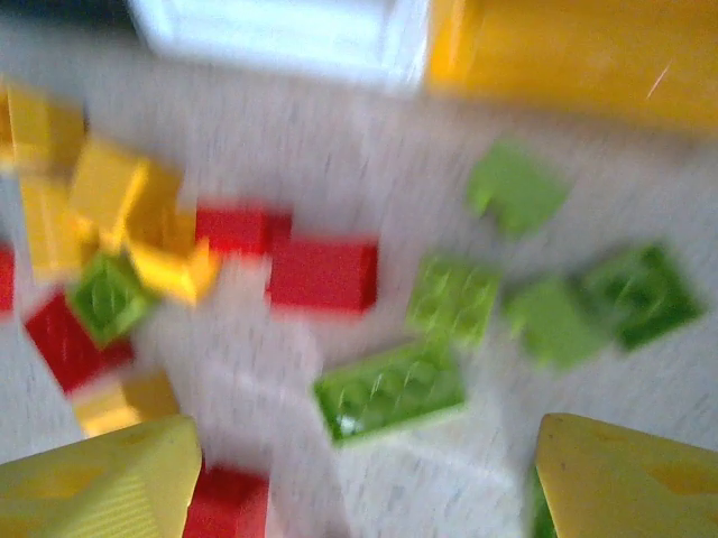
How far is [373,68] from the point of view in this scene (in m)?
0.165

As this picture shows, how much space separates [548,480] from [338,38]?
0.512 feet

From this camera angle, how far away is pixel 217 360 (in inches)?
8.83

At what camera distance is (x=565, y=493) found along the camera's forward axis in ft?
0.267

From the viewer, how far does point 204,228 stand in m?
0.187

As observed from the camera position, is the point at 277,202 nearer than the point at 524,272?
No

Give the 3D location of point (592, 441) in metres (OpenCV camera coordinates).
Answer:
(0.040, 0.029, 0.074)

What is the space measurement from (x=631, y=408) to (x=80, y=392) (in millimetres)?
258

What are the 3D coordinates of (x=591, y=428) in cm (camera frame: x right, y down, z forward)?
(4.2, 2.9, 8.0)

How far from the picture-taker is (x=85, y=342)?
21.7 cm

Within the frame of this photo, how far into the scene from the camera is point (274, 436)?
219 mm

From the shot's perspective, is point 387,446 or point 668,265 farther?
point 387,446

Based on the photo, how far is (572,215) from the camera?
0.180m

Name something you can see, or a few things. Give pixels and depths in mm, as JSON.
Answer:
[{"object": "long green brick", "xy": [389, 388], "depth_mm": 193}]

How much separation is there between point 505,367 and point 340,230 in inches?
3.76

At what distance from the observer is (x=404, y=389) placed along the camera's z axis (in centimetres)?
19.1

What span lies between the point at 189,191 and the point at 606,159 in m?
0.192

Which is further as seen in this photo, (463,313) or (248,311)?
(248,311)
